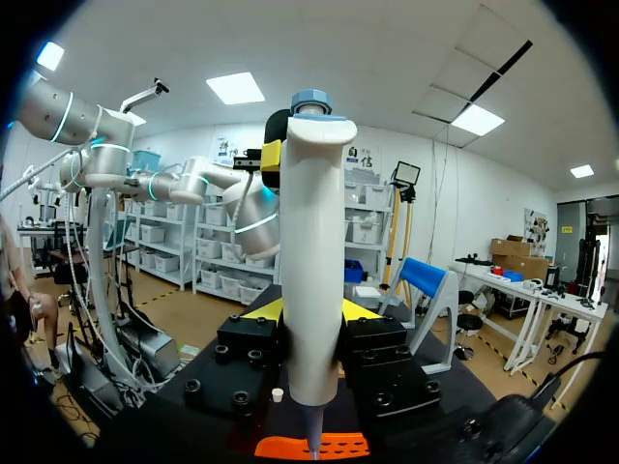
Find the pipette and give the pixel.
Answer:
(312,193)

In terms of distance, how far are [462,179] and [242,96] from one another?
343.2 centimetres

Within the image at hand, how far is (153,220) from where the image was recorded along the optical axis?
2855mm

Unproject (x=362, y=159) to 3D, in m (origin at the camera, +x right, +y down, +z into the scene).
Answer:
(0.674, -0.918, 2.689)

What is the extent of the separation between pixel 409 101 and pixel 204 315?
3338 mm

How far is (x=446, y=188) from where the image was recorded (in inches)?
101.99

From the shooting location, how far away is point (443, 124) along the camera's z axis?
2.10m

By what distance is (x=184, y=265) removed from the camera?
8.145 ft

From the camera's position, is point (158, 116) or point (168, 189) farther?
point (158, 116)

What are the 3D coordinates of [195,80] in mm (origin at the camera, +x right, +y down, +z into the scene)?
(-1398, -1722, 1655)

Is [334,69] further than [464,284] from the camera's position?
No

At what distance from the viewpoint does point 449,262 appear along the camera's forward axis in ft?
8.40

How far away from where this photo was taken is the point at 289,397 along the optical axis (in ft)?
0.97

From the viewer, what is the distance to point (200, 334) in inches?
57.39

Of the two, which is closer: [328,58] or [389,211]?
[328,58]

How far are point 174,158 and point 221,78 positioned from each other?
2009 millimetres

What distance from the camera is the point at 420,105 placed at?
188.0 centimetres

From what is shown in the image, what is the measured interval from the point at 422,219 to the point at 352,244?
49.23 inches
